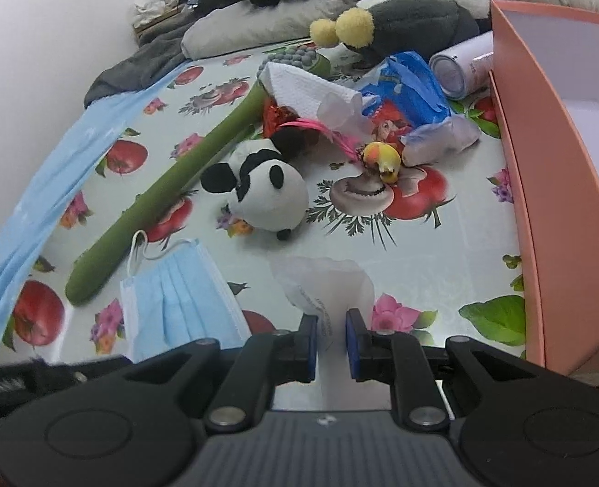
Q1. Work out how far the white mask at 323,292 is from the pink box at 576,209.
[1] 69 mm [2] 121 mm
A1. 2

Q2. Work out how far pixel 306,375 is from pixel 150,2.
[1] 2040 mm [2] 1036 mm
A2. 1

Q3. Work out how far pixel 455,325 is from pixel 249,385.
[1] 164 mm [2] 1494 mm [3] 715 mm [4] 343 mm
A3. 1

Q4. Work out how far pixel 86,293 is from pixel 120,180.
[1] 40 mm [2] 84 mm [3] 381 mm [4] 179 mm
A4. 4

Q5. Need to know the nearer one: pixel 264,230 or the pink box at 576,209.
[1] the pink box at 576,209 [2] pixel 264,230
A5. 1

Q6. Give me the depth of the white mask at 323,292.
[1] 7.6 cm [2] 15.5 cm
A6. 2

